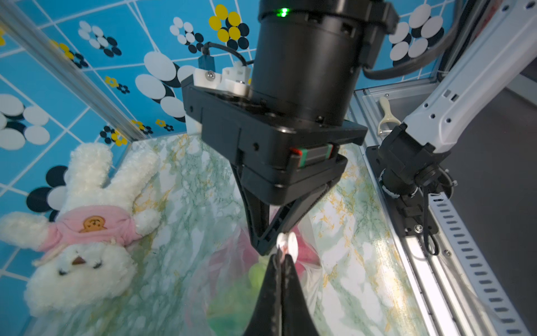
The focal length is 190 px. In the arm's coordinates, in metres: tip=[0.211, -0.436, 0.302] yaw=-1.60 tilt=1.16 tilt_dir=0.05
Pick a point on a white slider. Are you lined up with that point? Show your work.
White slider: at (288, 242)
Going straight down, the gripper lands at: (307, 304)
Offset right in the picture: about 0.005 m (measured parallel to the ground, though from here the point appears left of the landing spot)
Offset up in the picture: about 0.015 m
Picture right, in the arm's axes = (cos(yaw), sin(yaw)) = (cos(-1.60), sin(-1.60)) = (-0.029, -1.000)
Picture up, in the arm's axes = (-sin(yaw), cos(yaw)) = (1.000, -0.029)
Move = offset right * picture right + offset up * picture up = 0.005 * (-0.029, -1.000) + 0.015 * (1.000, -0.029) = (0.015, -0.005) m
Target = tip + move = (0.211, -0.436) + (0.015, -0.005) = (0.226, -0.441) m
Length of the move = sqrt(0.015^2 + (-0.005)^2) = 0.016 m
Lined up (within 0.02 m)? 0.016 < 0.02, so yes
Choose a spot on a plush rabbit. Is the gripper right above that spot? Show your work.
Plush rabbit: at (87, 233)
Going straight down, the gripper lands at: (307, 304)
Offset right in the picture: about -0.392 m
Offset up in the picture: about 0.100 m
Picture right, in the arm's axes = (cos(yaw), sin(yaw)) = (cos(-1.60), sin(-1.60)) = (-0.029, -1.000)
Picture up, in the arm's axes = (-sin(yaw), cos(yaw)) = (1.000, -0.029)
Move = offset right * picture right + offset up * picture up = -0.392 * (-0.029, -1.000) + 0.100 * (1.000, -0.029) = (0.111, 0.389) m
Target = tip + move = (0.211, -0.436) + (0.111, 0.389) = (0.322, -0.047) m
Length of the move = sqrt(0.111^2 + 0.389^2) = 0.405 m
Lined up (within 0.02 m)? 0.405 >= 0.02, so no
